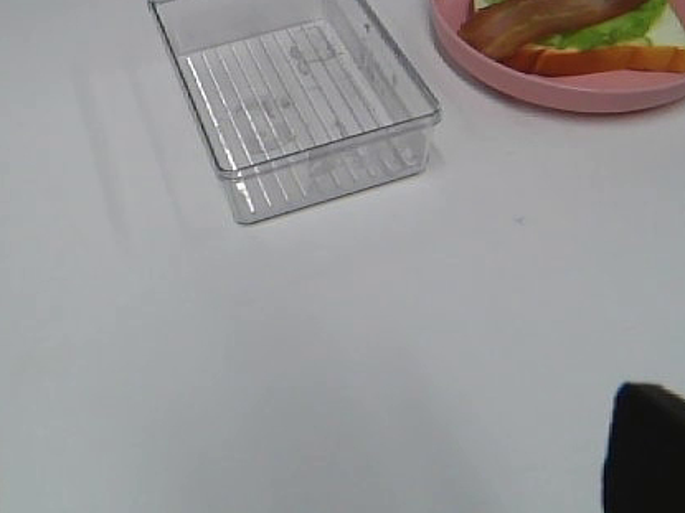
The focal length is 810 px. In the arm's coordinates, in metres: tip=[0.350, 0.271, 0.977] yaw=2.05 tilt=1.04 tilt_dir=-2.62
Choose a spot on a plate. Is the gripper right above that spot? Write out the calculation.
Plate: at (598, 94)
Where the gripper would land: below the picture
Offset right in the picture ≈ 0.175 m
Offset up in the picture ≈ 0.324 m
Picture right, in the arm's axes = (cos(yaw), sin(yaw)) = (cos(2.05), sin(2.05)) = (-0.461, 0.887)
Picture up, in the arm's axes = (-sin(yaw), cos(yaw)) = (-0.887, -0.461)
Move = offset right * picture right + offset up * picture up = 0.175 * (-0.461, 0.887) + 0.324 * (-0.887, -0.461) = (-0.368, 0.006) m
Goal = tip + move = (0.350, 0.271) + (-0.368, 0.006) = (-0.018, 0.277) m
Length of the move = sqrt((-0.368)^2 + 0.006^2) = 0.368 m
Lined up (within 0.02 m)? 0.368 >= 0.02, so no
